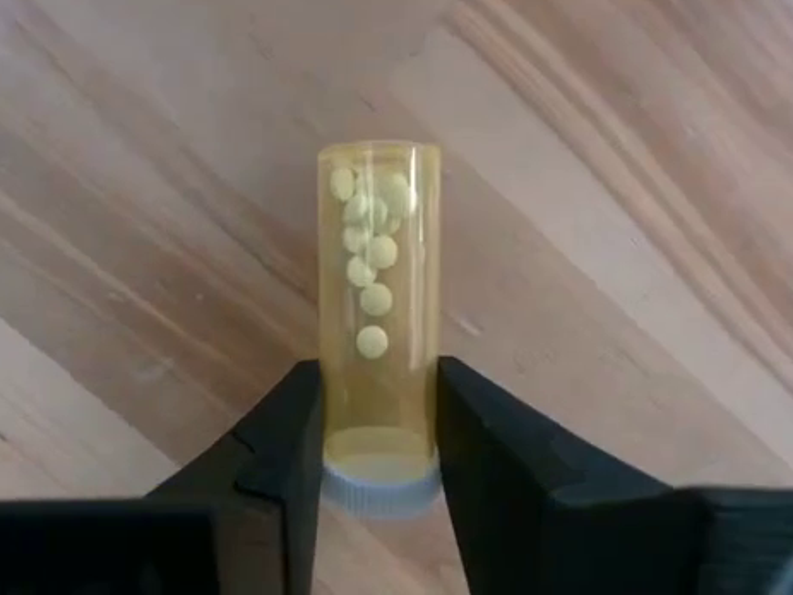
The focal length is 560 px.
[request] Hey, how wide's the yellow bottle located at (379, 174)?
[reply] 0.021 meters
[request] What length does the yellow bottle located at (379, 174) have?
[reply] 0.067 meters
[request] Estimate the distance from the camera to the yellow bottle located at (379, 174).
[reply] 0.100 meters
